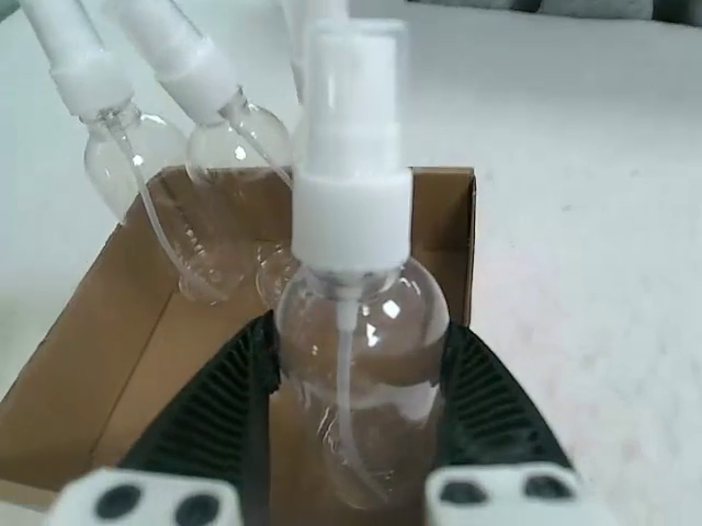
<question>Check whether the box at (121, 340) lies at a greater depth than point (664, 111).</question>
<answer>no</answer>
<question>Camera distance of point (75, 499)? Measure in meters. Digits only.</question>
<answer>0.072</answer>
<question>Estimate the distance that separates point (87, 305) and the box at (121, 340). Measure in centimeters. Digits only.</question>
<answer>2.8</answer>
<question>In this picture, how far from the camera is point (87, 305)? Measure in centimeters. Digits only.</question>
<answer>20.9</answer>
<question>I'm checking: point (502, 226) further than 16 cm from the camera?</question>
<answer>yes</answer>
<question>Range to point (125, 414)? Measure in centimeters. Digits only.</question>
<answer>22.7</answer>
